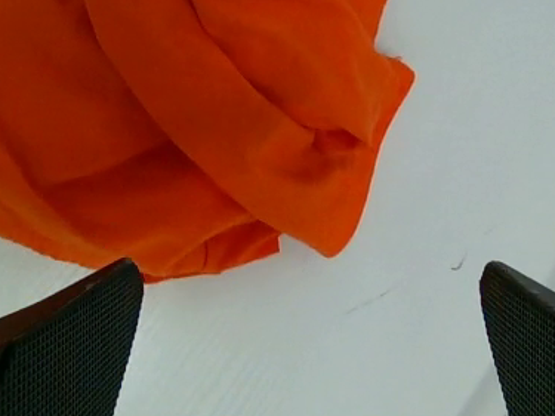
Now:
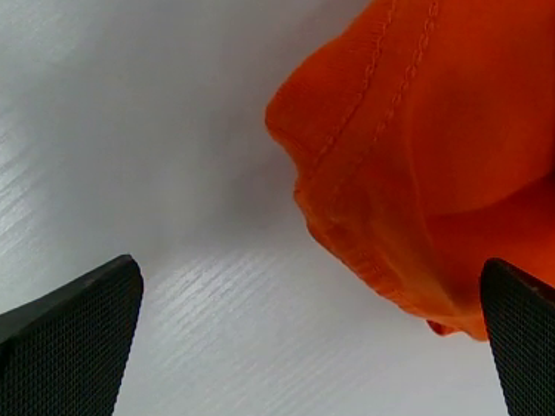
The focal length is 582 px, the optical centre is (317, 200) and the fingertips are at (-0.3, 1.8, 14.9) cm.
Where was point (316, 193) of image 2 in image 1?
out of view
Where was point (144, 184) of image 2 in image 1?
out of view
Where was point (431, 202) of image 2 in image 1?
[44, 174]
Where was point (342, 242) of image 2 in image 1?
out of view
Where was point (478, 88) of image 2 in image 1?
[38, 85]
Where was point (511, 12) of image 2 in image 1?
[40, 28]
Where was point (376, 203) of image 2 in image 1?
out of view
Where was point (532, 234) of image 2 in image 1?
[156, 183]
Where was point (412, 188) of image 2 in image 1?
[13, 168]
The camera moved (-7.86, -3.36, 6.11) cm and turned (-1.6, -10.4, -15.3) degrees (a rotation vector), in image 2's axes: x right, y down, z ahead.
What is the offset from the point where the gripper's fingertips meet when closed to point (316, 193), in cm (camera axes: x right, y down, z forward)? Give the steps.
Same point in image 1: out of view, so can't triangulate
Depth by eye ≈ 14.5 cm
Right of the camera = (x − centre x) × depth ÷ focal length = (316 − 317) × 14.5 ÷ 582 = 0.0 cm
Down from the camera = (y − centre y) × depth ÷ focal length = (193 − 200) × 14.5 ÷ 582 = -0.2 cm
Offset = (right, down, depth) − fingertips = (0.0, -0.2, 14.5) − (-0.3, 1.8, 14.9) = (0.3, -2.0, -0.4) cm
Between the fingers? maybe
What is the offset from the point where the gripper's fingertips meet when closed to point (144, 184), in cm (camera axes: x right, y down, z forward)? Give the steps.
Same point in image 1: out of view, so can't triangulate
Depth by eye ≈ 16.6 cm
Right of the camera = (x − centre x) × depth ÷ focal length = (144 − 317) × 16.6 ÷ 582 = -4.9 cm
Down from the camera = (y − centre y) × depth ÷ focal length = (184 − 200) × 16.6 ÷ 582 = -0.5 cm
Offset = (right, down, depth) − fingertips = (-4.9, -0.5, 16.6) − (-0.3, 1.8, 14.9) = (-4.6, -2.3, 1.7) cm
Between the fingers? no
